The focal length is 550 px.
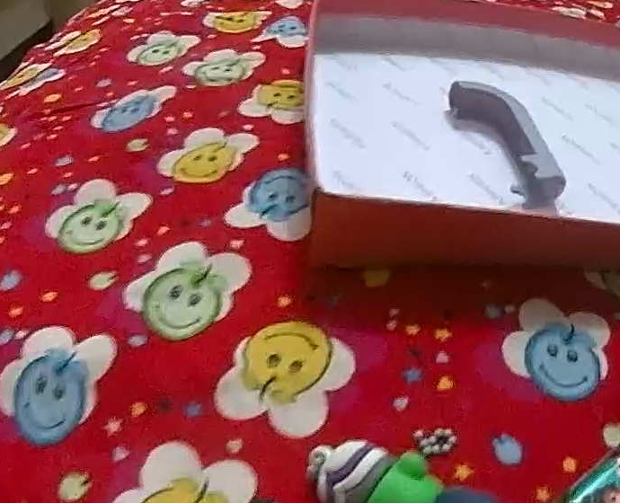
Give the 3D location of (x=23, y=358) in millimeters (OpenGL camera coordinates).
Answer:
(-95, -29, -161)

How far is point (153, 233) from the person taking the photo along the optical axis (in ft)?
0.660

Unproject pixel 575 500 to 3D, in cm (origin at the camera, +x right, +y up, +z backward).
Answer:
(6.8, -6.4, -12.0)

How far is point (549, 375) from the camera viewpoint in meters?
0.156

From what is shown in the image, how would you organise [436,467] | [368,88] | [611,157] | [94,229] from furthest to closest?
1. [368,88]
2. [611,157]
3. [94,229]
4. [436,467]

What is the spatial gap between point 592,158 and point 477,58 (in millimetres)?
97

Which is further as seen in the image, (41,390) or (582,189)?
(582,189)

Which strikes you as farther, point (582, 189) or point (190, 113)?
point (190, 113)

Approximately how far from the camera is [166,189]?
8.65 inches

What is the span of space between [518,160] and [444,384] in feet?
0.369

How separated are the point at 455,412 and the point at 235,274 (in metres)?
0.086

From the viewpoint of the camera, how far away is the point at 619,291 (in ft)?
0.589

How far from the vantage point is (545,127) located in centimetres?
24.6

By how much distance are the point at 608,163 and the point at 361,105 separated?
118 mm

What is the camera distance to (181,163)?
22.9 centimetres

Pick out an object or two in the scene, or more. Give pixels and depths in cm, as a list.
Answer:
- grey handle (512, 143): 22.7 cm
- red blanket (99, 188): 22.0 cm
- red box (584, 246): 16.8 cm

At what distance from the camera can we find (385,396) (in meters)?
0.155

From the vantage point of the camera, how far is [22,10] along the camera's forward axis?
1.713 meters
